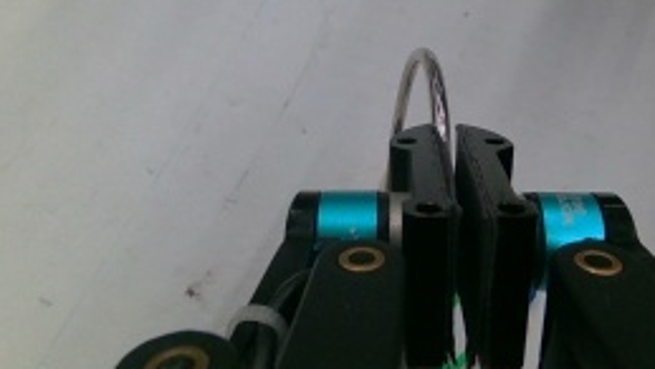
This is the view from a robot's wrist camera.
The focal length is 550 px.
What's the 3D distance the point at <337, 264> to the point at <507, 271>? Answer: 2.6 cm
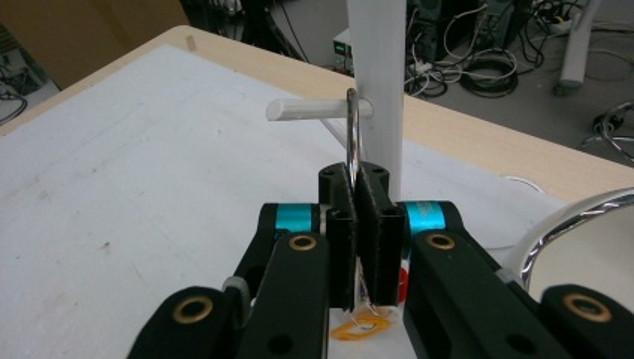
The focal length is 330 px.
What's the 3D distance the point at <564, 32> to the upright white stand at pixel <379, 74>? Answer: 181.0 cm
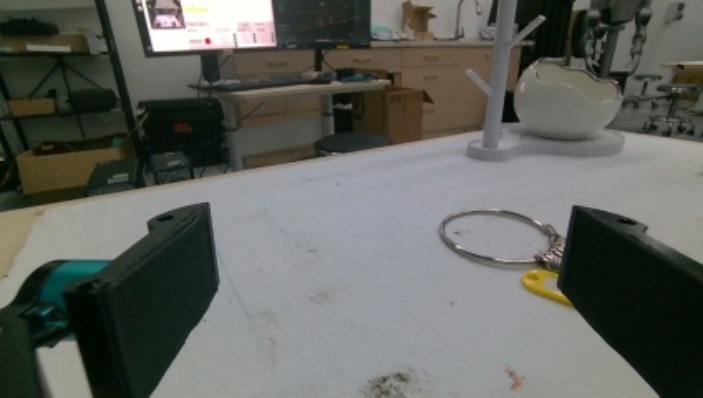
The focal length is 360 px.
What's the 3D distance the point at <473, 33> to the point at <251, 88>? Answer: 256.8 cm
